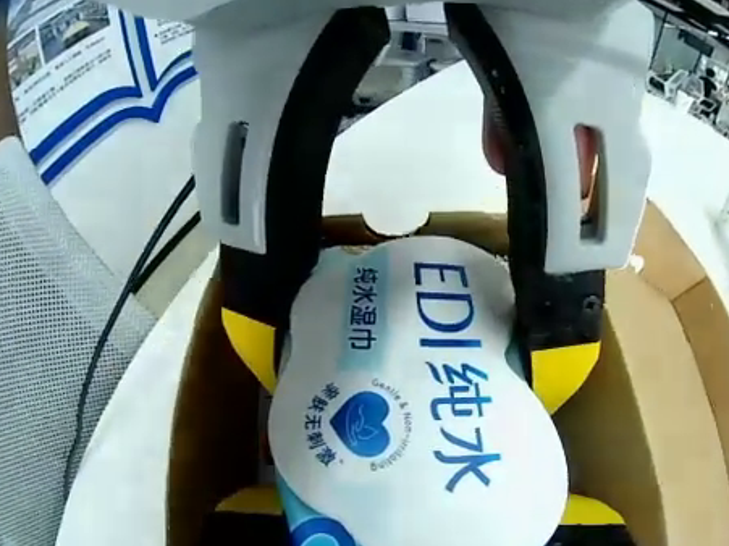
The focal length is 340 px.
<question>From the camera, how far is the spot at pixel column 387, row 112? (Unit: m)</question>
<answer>0.443 m or so.</answer>
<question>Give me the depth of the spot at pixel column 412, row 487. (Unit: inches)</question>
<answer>Depth: 2.4 in.</answer>
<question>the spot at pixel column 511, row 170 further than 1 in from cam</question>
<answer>yes</answer>
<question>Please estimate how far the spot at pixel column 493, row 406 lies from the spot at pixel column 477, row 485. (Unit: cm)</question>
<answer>Estimated: 2.0 cm.</answer>
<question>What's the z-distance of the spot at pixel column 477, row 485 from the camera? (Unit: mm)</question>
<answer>Close to 60 mm.</answer>
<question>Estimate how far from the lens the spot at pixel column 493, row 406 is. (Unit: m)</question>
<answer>The depth is 0.073 m.</answer>
